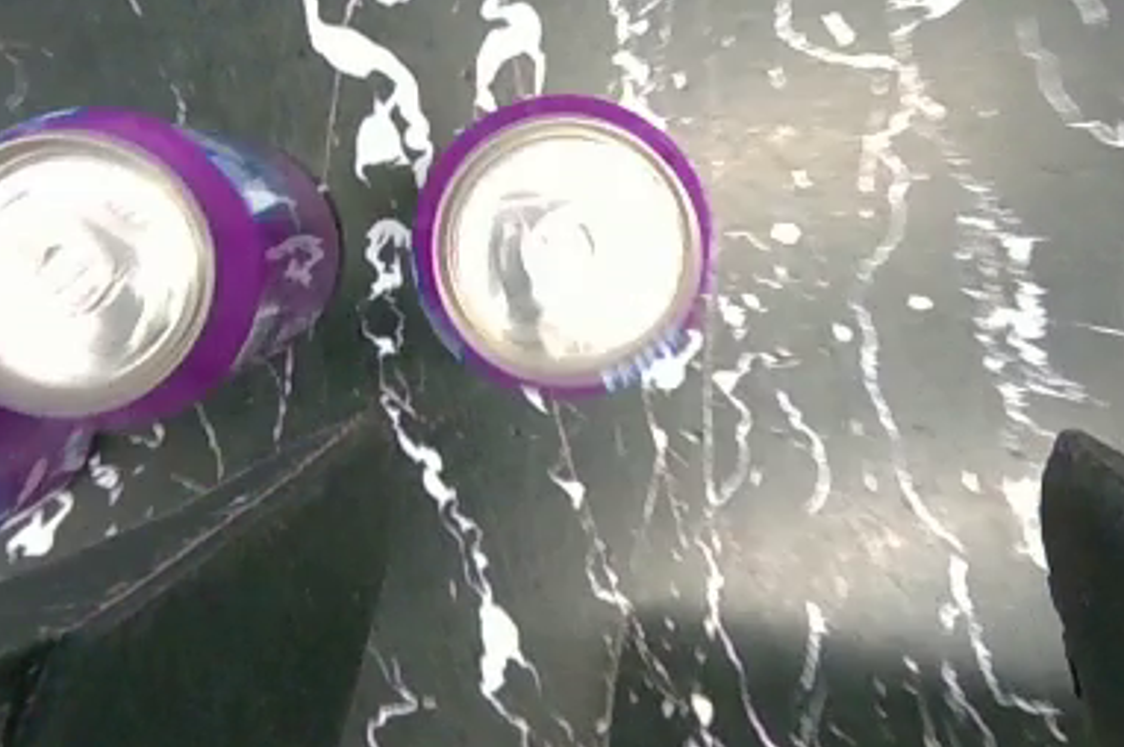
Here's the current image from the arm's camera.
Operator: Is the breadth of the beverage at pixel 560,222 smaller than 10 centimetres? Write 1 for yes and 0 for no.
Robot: 1
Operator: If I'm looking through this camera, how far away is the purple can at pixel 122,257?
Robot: Its depth is about 22.1 centimetres.
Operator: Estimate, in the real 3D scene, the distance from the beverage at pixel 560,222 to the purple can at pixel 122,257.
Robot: About 8.4 centimetres.
